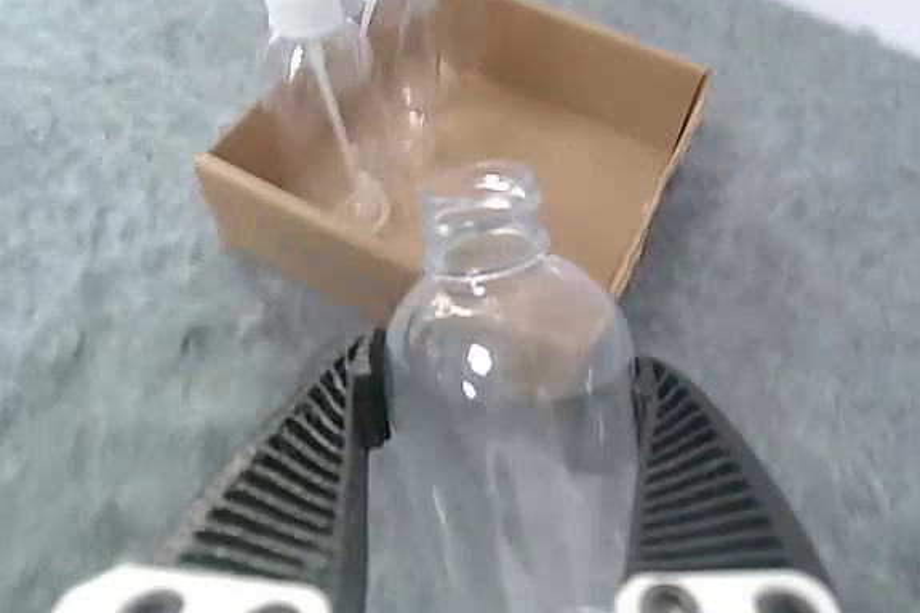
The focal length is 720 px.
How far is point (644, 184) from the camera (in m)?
0.344
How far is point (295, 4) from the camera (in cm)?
22.0
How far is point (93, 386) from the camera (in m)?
0.265
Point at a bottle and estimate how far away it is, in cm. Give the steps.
Pixel: (503, 476)
Opposite edges: (387, 386), (630, 389)
Size in the image = √((630 - 387)² + (389 - 386)²) = 243 px
Actual size ≈ 4.1 cm
Depth = focal length · actual size / size in the image = 720 · 4.1 / 243 = 12.1 cm
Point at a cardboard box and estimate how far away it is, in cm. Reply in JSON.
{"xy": [556, 93], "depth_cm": 36.3}
